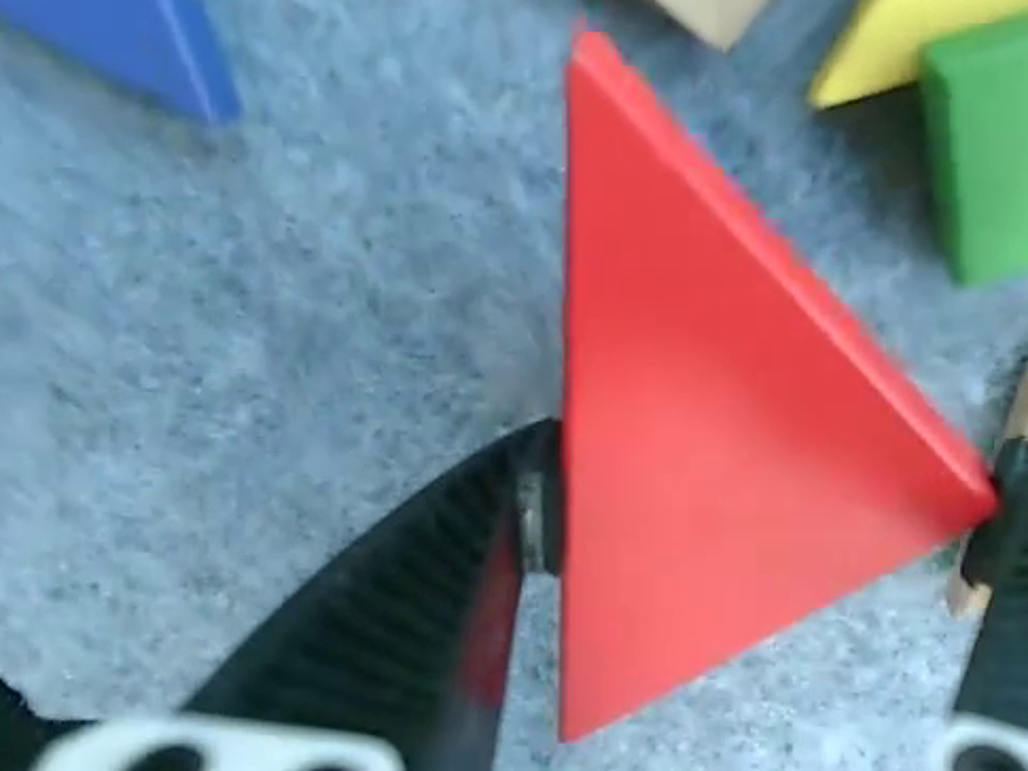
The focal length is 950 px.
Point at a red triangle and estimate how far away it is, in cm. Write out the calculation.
Position in the image: (759, 464)
Opposite edges: (567, 386), (916, 390)
Size in the image = √((916 − 567)² + (390 − 386)²) = 349 px
Physical size ≈ 3.8 cm
Distance from the camera = focal length × physical size / size in the image = 950 × 3.8 / 349 = 10.3 cm
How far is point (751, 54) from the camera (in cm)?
12.4
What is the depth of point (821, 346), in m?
0.097
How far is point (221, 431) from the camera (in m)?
0.144
